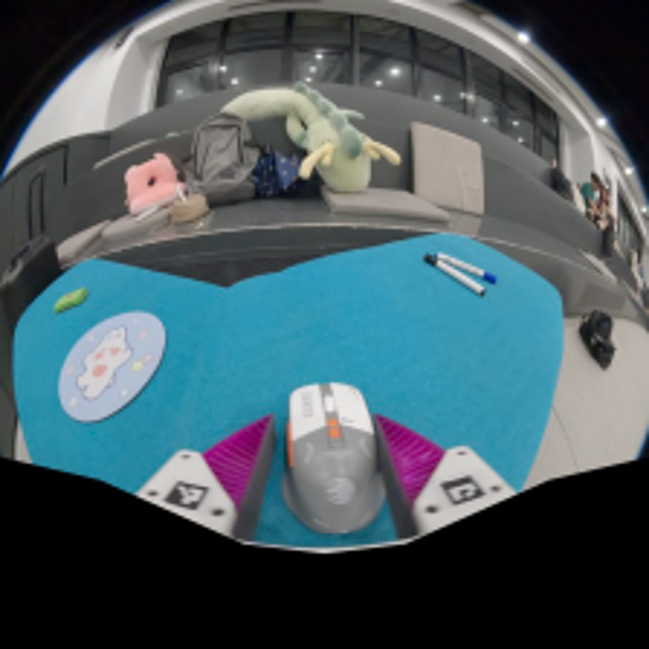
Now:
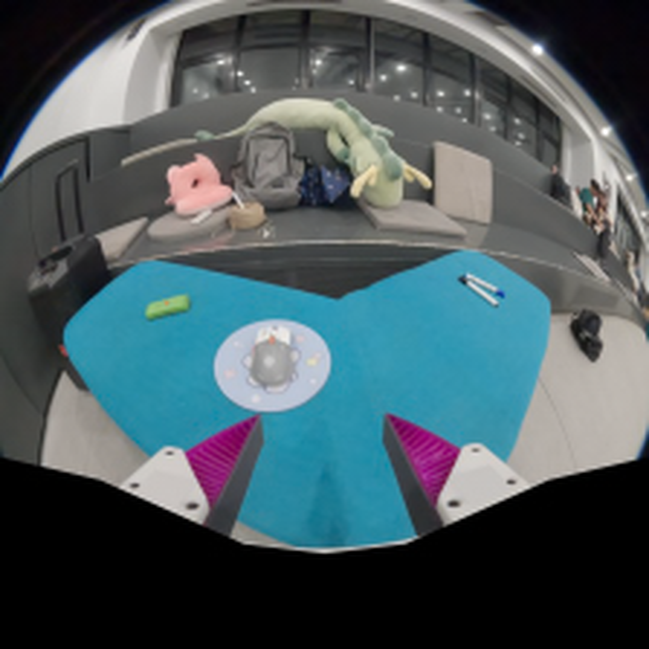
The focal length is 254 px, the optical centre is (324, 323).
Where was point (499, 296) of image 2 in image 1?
[487, 282]
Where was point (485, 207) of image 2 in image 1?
[476, 195]
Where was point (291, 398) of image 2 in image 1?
[96, 409]
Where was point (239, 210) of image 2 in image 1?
[180, 203]
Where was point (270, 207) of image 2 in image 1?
[219, 199]
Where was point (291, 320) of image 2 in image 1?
[150, 311]
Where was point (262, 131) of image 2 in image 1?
[214, 122]
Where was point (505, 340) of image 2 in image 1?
[495, 344]
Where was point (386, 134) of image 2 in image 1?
[355, 116]
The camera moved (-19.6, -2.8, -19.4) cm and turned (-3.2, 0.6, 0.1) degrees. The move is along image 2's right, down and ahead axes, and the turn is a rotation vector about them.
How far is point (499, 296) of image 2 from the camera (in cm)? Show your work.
In image 1: (487, 282)
Lens distortion: too large to triangulate
Depth ≈ 62.5 cm
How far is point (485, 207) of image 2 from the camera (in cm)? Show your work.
In image 1: (476, 195)
Lens distortion: too large to triangulate
Depth ≈ 124.1 cm
